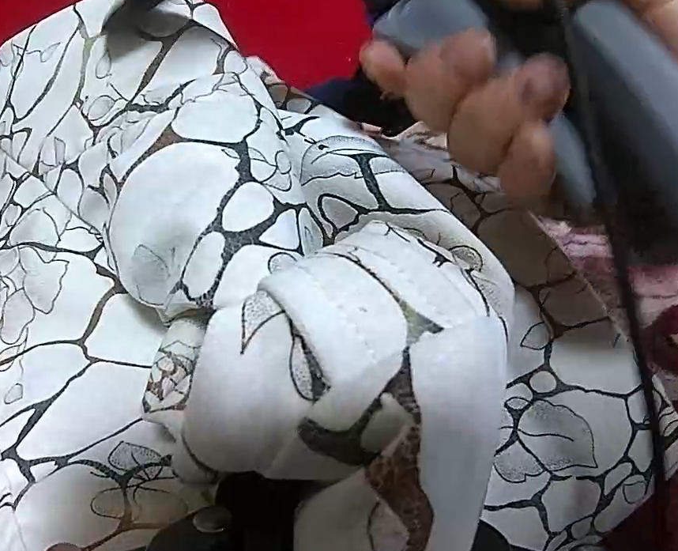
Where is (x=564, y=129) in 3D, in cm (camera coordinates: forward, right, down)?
(12.0, 6.3, -4.1)

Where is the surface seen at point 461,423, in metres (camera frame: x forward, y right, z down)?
(0.063, 0.017, 0.020)

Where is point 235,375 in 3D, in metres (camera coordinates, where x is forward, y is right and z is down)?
(0.068, -0.015, 0.014)

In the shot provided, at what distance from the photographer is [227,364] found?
6.9 centimetres

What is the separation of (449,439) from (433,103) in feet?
0.340

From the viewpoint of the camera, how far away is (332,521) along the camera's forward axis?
6.4 cm

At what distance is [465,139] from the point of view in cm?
13.2

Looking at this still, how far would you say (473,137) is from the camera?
130mm

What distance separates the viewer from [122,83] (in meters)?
0.158

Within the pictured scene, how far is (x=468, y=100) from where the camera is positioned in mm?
128

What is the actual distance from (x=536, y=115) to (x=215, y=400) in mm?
107

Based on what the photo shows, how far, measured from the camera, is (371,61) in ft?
0.477

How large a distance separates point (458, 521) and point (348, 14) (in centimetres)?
58.3

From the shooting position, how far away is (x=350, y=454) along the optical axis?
0.063m

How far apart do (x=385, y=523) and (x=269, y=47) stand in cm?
52.6

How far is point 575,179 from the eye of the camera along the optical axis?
0.120m

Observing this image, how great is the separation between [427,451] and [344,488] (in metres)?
0.013
